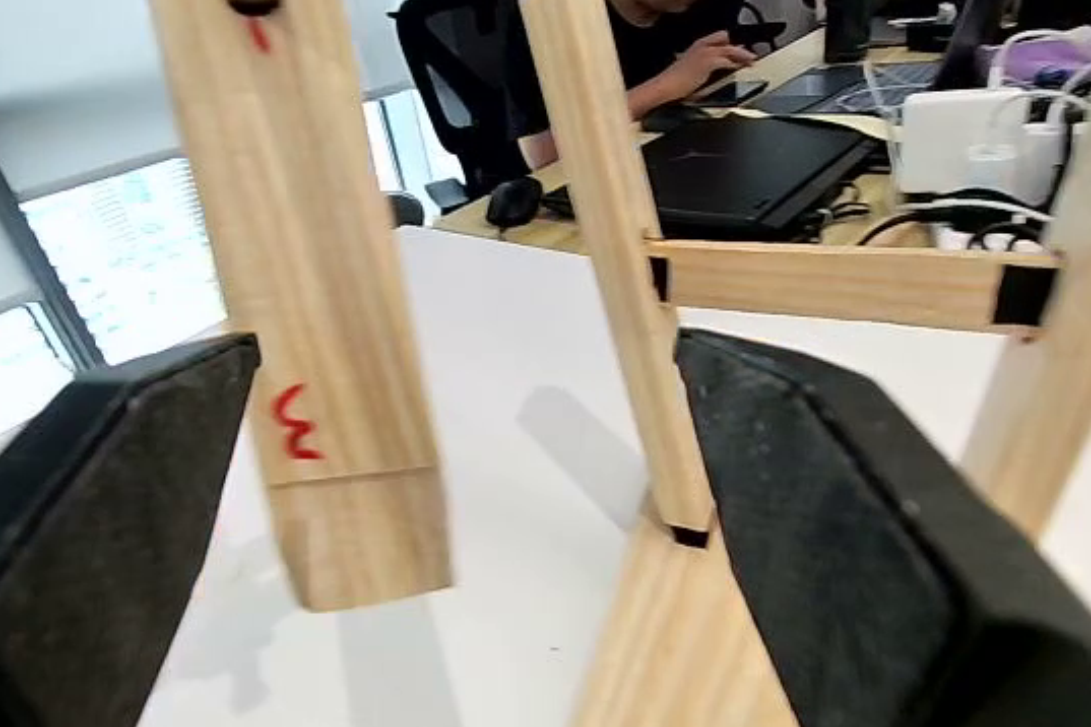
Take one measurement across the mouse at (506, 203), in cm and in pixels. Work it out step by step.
Real size ≈ 5.8 cm
Edge pixels: (488, 203), (539, 203)
Apparent size = 539 - 488 = 51 px
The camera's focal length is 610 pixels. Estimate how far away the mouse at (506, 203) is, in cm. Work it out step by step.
Distance = focal length × real size / apparent size = 610 × 5.8 / 51 = 69.4 cm
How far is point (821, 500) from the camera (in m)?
0.063
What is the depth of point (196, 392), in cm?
7.9
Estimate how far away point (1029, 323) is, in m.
0.184
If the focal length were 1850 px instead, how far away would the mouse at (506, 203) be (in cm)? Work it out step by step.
Distance = focal length × real size / apparent size = 1850 × 5.8 / 51 = 210.4 cm
